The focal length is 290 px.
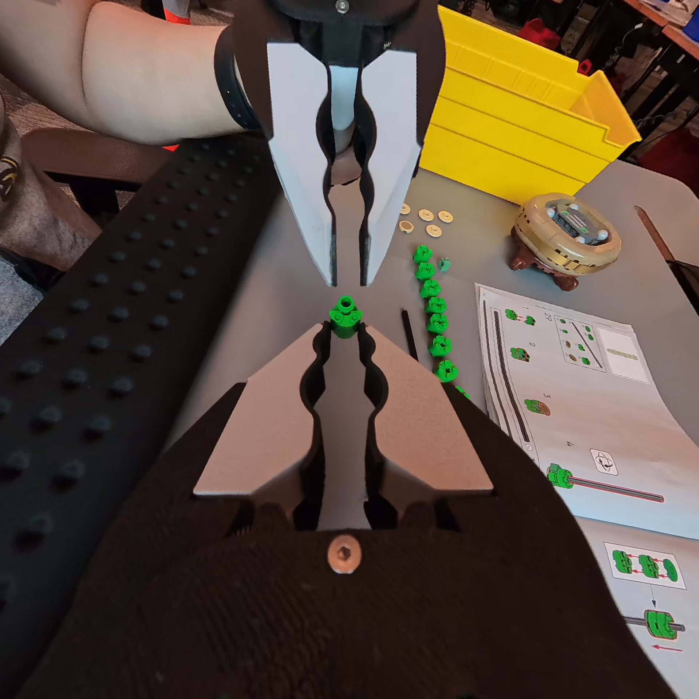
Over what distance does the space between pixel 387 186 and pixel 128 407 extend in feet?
0.555

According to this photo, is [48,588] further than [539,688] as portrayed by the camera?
Yes

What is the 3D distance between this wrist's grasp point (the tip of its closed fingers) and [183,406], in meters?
0.115

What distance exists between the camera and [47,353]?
0.520 ft

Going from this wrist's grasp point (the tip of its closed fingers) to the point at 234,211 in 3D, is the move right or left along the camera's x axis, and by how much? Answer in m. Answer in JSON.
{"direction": "left", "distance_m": 0.093}

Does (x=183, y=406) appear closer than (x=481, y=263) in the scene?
Yes

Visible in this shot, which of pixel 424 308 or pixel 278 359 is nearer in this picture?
pixel 278 359

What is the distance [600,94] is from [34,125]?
1999 millimetres

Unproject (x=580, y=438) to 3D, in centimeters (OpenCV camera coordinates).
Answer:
(16.8, 6.5, 21.3)

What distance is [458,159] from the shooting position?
0.352 meters

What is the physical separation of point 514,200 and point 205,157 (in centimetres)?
36.4

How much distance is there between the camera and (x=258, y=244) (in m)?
0.257

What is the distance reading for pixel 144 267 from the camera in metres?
0.197

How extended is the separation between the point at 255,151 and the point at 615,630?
0.363 m

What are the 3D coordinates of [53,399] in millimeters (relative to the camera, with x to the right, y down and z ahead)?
(-150, 26, 148)

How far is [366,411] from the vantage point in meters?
0.204

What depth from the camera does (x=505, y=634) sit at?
0.042 meters

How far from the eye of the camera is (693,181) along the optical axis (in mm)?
2289

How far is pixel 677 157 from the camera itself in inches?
85.88

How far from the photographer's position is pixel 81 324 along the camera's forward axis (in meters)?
0.170

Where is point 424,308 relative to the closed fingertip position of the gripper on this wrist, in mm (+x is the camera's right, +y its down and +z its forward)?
(68, -23, 105)

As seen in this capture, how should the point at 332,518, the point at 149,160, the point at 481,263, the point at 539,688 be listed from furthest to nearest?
the point at 149,160, the point at 481,263, the point at 332,518, the point at 539,688

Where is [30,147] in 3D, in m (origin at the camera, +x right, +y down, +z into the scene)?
(-0.411, -0.260, 0.378)

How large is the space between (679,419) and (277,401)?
360 millimetres

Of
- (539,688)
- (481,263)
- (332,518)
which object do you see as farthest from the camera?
(481,263)

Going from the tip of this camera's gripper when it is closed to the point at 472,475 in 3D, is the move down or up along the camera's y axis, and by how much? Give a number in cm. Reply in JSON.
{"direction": "down", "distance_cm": 4.2}
